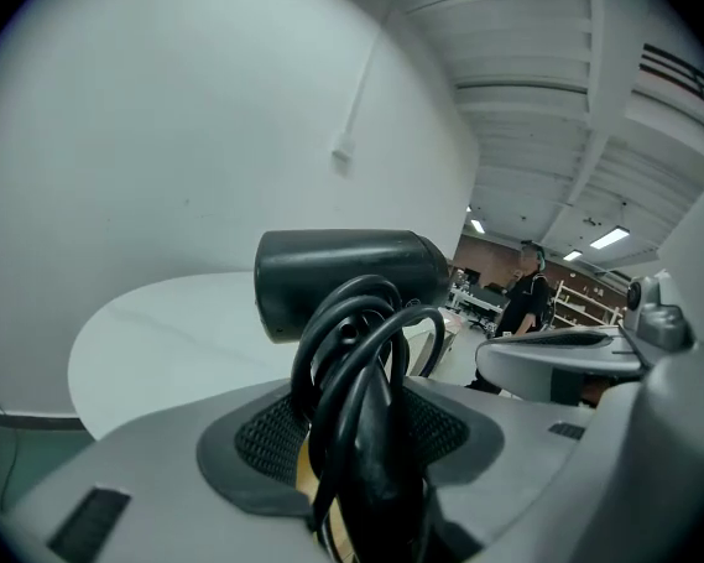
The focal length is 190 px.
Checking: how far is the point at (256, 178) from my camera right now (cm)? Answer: Roughly 57 cm
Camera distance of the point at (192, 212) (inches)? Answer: Roughly 18 in
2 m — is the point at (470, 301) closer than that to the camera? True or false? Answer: False
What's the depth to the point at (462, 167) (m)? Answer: Roughly 1.64 m
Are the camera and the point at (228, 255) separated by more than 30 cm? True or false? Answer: True
